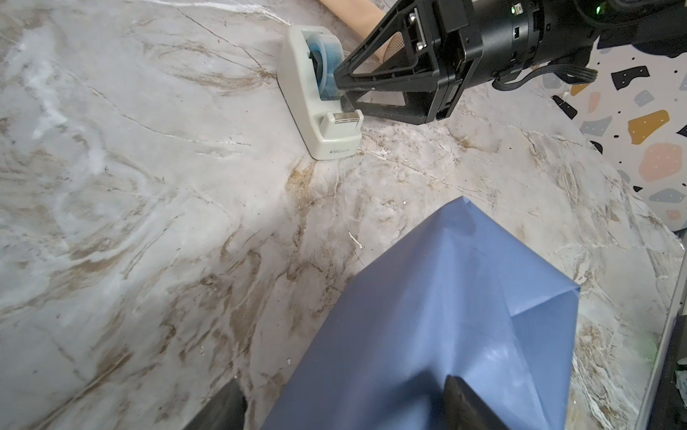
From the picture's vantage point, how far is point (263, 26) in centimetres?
34.2

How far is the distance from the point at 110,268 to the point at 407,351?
0.667 feet

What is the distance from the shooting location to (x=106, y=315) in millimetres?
175

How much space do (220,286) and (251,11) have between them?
307 millimetres

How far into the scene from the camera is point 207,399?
0.171 m

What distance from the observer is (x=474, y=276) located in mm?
111

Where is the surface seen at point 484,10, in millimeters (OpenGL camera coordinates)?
(105, 141, -221)

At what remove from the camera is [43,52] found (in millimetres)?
241

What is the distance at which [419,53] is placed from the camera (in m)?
0.214

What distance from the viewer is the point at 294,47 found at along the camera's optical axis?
272 millimetres

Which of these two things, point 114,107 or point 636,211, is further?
point 636,211

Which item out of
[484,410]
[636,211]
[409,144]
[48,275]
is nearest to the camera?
[484,410]

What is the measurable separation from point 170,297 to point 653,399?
493 mm

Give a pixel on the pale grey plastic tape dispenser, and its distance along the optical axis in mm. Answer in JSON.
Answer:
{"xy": [318, 118], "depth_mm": 269}

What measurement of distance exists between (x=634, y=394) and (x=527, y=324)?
33.1 centimetres

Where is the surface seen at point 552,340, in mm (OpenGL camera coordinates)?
(84, -47, -108)

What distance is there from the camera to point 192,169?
237 mm

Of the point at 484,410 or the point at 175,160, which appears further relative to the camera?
the point at 175,160
